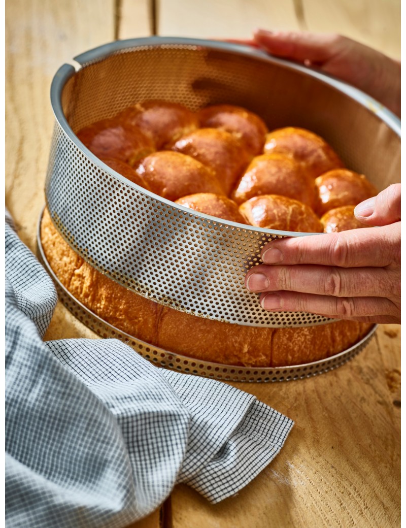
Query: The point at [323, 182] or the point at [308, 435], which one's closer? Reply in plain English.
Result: In this photo, of the point at [308, 435] and the point at [323, 182], the one closer to the camera is the point at [308, 435].
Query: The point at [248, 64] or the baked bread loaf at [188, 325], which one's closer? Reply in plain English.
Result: In this photo, of the baked bread loaf at [188, 325] and the point at [248, 64], the one closer to the camera is the baked bread loaf at [188, 325].
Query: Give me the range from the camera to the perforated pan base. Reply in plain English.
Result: By my estimate, the perforated pan base is 63.7 cm from the camera.
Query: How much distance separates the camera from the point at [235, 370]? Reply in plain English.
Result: The point at [235, 370] sits 63.8 cm from the camera.
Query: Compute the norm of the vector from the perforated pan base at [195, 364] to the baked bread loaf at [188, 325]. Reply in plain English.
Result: The vector from the perforated pan base at [195, 364] to the baked bread loaf at [188, 325] has a length of 3.0 cm.
